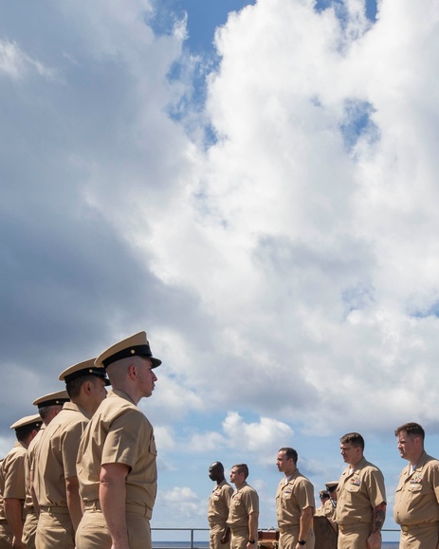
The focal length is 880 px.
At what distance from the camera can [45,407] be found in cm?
706

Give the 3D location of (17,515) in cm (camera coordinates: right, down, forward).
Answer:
(-167, 201, 726)

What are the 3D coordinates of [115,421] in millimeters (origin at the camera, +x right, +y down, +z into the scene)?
(-525, 751, 4438)

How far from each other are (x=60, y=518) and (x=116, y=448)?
3.96 feet

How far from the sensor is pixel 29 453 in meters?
6.69

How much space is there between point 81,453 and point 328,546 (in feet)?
37.1

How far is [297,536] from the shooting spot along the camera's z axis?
10083 millimetres

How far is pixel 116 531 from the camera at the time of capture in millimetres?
4200

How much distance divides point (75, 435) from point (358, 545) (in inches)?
174

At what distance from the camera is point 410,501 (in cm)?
756

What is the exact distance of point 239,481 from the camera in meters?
12.6

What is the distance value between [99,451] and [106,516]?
1.36 feet

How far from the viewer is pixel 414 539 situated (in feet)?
24.7

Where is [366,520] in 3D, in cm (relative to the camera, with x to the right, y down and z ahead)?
(150, 252, 875)

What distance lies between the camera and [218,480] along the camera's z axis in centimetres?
1383

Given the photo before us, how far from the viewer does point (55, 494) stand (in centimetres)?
533
